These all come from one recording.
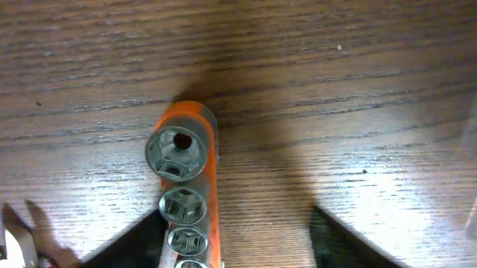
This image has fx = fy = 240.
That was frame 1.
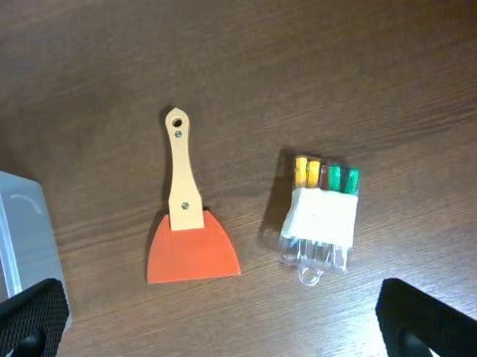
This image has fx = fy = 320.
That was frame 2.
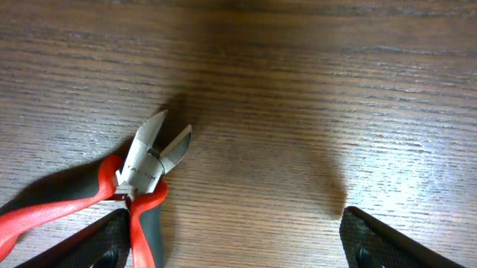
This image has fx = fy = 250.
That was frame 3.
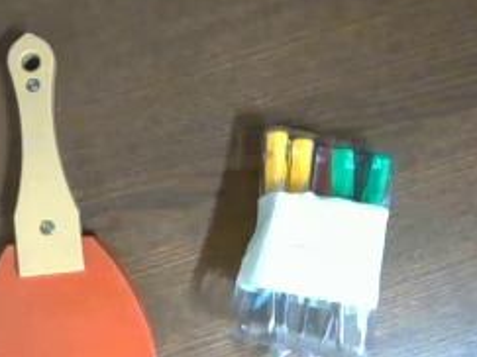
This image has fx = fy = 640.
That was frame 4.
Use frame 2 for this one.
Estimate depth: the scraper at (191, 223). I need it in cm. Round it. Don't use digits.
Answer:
Thirty-three centimetres.
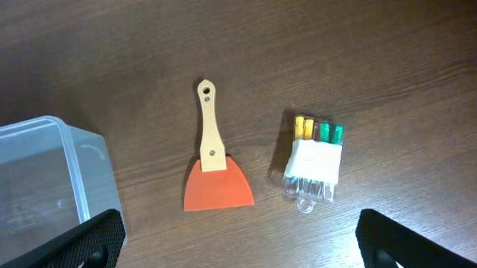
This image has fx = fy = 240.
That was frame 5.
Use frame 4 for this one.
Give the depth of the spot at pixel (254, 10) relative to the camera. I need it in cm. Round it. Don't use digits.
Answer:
Thirty-seven centimetres.
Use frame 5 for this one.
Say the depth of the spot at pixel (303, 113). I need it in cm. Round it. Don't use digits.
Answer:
Thirty-five centimetres.
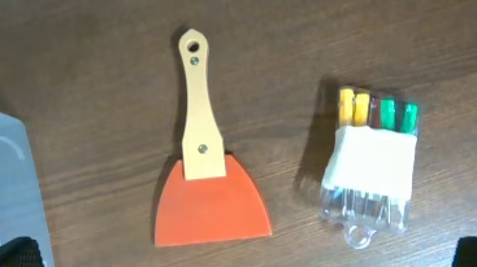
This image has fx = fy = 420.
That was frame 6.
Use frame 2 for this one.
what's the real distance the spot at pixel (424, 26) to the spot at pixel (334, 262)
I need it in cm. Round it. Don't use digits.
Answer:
Twenty-nine centimetres.
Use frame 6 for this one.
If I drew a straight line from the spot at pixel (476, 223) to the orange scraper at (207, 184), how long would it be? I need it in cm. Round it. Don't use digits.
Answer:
Twenty-three centimetres.
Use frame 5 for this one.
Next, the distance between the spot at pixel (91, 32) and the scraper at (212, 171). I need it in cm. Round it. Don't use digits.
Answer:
Twenty-nine centimetres.
